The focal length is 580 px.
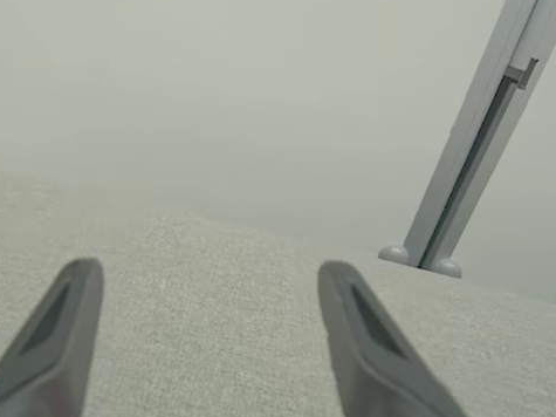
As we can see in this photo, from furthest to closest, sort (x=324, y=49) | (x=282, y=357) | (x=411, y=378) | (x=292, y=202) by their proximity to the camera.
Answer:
(x=292, y=202) > (x=324, y=49) > (x=282, y=357) > (x=411, y=378)

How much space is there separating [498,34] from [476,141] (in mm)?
131

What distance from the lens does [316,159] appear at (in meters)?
0.754

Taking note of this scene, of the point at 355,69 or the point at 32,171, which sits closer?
the point at 355,69

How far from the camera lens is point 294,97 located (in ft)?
2.376

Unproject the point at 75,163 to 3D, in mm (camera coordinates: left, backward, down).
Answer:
(286, -793, -64)

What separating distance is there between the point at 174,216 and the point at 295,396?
8.31 inches

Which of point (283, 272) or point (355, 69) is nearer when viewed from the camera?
point (283, 272)

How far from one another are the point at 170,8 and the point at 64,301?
66.4 cm

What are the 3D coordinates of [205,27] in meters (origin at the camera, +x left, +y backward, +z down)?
(0.089, -0.700, -0.218)

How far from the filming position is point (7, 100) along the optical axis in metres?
0.765

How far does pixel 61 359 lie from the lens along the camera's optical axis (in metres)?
0.078

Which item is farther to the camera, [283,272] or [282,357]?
[283,272]

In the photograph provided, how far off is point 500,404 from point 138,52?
58.6cm

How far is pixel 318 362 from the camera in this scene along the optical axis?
0.311 metres

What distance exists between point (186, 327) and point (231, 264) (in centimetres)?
9.1

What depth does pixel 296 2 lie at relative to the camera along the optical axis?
0.679m

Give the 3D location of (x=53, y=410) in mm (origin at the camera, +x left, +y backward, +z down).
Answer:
(31, -75, 28)

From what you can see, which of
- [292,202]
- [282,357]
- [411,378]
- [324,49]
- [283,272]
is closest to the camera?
[411,378]

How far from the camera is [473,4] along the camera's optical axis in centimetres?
66.4

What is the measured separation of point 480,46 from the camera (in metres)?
0.681

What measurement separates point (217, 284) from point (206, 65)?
42.4 cm

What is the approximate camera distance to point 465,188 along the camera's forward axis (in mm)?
759
